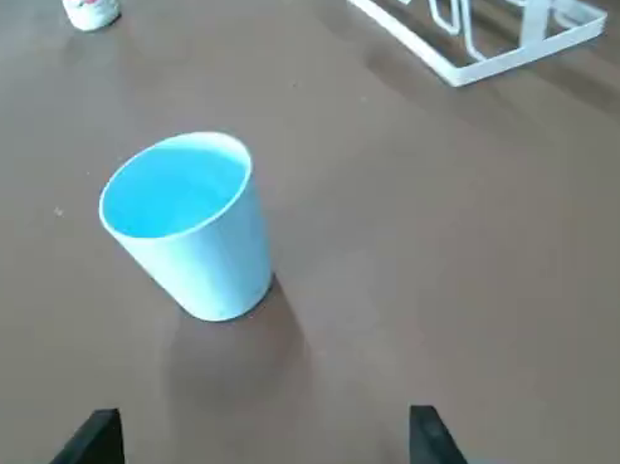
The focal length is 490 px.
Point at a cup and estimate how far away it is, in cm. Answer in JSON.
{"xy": [179, 205], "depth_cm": 27.5}
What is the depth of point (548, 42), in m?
0.375
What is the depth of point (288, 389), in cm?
24.2
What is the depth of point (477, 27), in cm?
43.0
